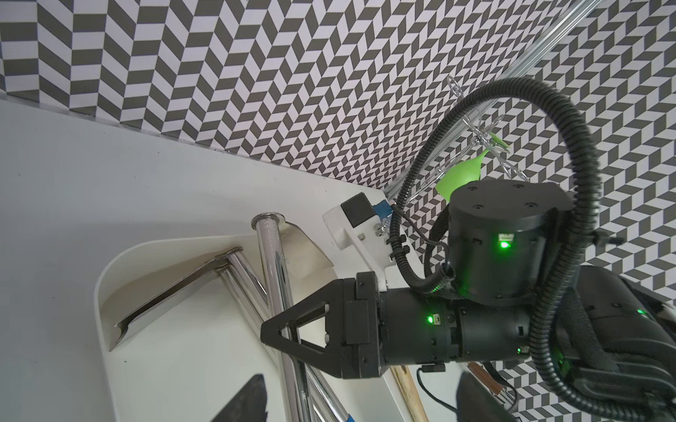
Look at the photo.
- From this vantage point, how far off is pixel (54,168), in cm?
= 31.9
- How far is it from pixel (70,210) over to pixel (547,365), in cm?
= 47.2
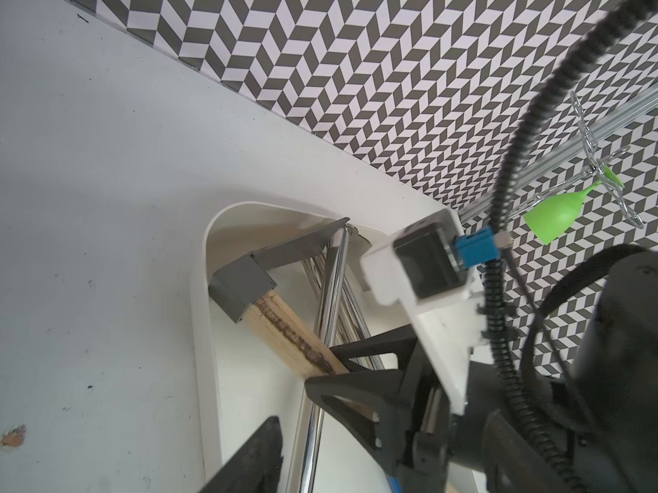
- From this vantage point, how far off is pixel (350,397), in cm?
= 16.8
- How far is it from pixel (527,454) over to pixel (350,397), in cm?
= 11.9
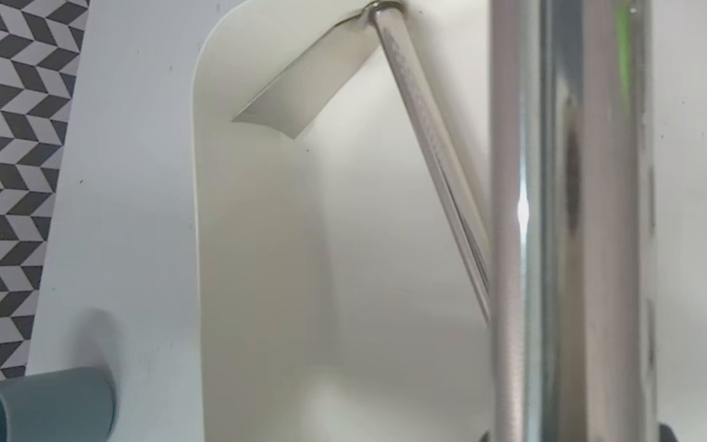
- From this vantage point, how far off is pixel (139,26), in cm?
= 60.7
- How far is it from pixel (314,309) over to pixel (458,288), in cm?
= 11.6
